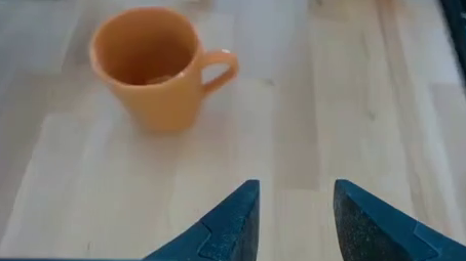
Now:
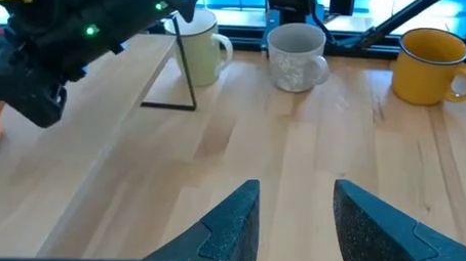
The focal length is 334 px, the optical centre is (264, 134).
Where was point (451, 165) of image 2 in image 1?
[399, 62]
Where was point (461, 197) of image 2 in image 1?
[409, 100]
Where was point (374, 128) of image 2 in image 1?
[309, 17]
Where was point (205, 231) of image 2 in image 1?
on the gripper
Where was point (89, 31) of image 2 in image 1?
out of view
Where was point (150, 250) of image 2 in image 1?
[4, 207]
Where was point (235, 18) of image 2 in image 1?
out of view
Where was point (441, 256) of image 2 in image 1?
on the gripper
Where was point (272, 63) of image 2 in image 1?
out of view
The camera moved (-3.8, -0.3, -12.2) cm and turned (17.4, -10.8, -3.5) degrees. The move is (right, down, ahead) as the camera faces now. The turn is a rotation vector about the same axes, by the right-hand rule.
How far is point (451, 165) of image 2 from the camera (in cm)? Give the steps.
Match in image 1: (399, 62)
Lens distortion: small
Without the rotation = (399, 62) rotated by (-17.4, 10.8, 3.5) degrees = (478, 174)
Disparity in x = 478 - 451 = 27 px
Pixels from centre = 478 - 264 = 214 px
Depth = (focal length · move right - pixels from centre · move ahead) / disparity = (334 · (-3.8) - 214 · (-12.2)) / 27 = (-1269.2 - (-2610.8)) / 27 = 1341.6 / 27 = 49.7 cm
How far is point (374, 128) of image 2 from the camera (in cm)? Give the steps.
Match in image 1: (309, 17)
Lens distortion: small
Without the rotation = (309, 17) rotated by (-17.4, 10.8, 3.5) degrees = (376, 125)
Disparity in y = 125 - 128 = -3 px, too small to triangulate
Estimated depth ≈ 56.4 cm
